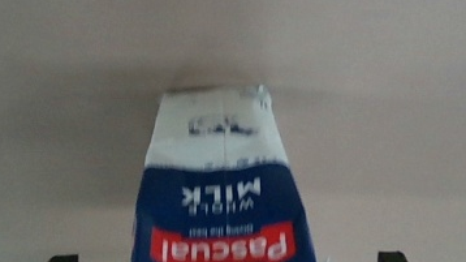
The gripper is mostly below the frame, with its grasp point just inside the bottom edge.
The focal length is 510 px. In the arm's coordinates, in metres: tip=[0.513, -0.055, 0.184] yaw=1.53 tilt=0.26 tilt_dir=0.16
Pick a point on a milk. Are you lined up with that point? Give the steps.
Milk: at (220, 247)
Going straight down, the gripper lands at: (227, 64)
Error right in the picture ≈ -0.004 m
Error up in the picture ≈ -0.012 m
Picture right, in the arm's axes = (cos(yaw), sin(yaw)) = (cos(1.53), sin(1.53)) = (0.041, 0.999)
Picture up, in the arm's axes = (-sin(yaw), cos(yaw)) = (-0.999, 0.041)
Move = error right × picture right + error up × picture up = -0.004 × (0.041, 0.999) + (-0.012) × (-0.999, 0.041) = (0.012, -0.004) m
Goal = tip + move = (0.513, -0.055) + (0.012, -0.004) = (0.525, -0.059) m
Distance to move = √(0.012² + (-0.004)²) = 0.013 m
Lined up (within 0.02 m)? 0.013 < 0.02, so yes
